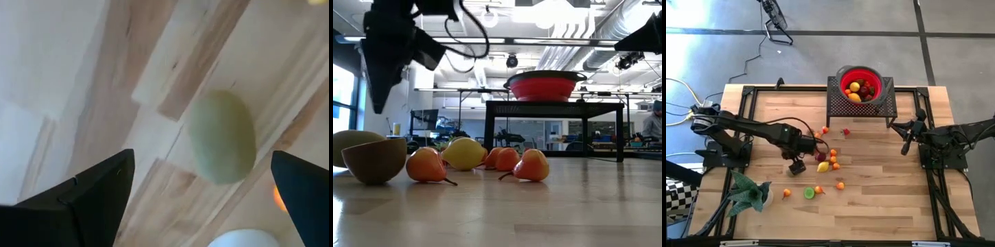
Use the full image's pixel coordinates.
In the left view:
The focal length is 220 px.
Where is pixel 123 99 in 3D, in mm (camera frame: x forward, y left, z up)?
(184, 33, 19)

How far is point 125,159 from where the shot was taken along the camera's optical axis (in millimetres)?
96

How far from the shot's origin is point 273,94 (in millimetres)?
178

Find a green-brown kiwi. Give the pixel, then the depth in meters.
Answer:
(223, 137), 0.148 meters

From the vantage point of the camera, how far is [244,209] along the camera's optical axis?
0.748 feet

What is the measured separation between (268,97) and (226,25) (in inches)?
2.71

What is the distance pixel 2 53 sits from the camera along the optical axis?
0.17m

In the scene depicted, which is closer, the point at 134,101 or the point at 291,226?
the point at 134,101

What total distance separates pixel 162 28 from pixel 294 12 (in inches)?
3.82

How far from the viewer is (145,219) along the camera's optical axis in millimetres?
235

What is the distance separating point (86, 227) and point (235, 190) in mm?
182

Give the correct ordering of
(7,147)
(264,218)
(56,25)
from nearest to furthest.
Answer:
(56,25) < (7,147) < (264,218)

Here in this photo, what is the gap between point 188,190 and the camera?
0.22 m

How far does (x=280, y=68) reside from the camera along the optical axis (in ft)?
0.56

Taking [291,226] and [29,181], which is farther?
[291,226]

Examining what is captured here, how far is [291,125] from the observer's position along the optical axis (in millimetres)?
188

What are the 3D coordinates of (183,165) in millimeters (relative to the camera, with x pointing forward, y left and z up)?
(208, -18, -39)

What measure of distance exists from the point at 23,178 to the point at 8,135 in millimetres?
44
